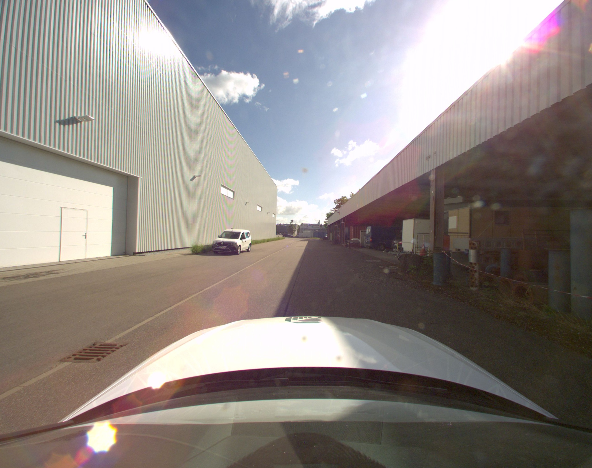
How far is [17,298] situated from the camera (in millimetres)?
4842

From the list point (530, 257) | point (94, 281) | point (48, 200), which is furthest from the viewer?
point (48, 200)

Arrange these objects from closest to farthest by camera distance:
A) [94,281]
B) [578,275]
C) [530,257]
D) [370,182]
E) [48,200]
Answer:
[578,275] → [530,257] → [94,281] → [48,200] → [370,182]

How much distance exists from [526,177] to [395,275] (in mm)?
11767

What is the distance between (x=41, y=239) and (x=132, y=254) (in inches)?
158

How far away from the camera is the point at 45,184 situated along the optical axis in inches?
344

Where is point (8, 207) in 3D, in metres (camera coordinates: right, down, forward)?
(-10.12, -0.87, 7.68)

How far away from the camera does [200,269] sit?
9268 millimetres

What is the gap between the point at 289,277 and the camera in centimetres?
783

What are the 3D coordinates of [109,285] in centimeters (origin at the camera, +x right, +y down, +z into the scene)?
(-542, 147, 629)

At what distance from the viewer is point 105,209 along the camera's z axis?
1127 cm

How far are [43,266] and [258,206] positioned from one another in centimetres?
3384

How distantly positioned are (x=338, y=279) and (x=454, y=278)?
3.80m

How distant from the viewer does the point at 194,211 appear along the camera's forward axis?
1858cm

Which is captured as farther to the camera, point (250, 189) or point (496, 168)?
point (250, 189)

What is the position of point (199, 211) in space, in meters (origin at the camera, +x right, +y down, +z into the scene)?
(-8.85, -1.84, 19.45)

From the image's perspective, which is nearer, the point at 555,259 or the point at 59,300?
the point at 555,259

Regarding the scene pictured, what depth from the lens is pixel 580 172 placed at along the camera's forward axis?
11210 millimetres

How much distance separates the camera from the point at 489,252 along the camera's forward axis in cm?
670

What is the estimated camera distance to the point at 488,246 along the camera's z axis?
674 cm

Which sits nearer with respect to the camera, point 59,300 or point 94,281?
point 59,300

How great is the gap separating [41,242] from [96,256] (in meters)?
2.40

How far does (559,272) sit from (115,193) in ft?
55.5
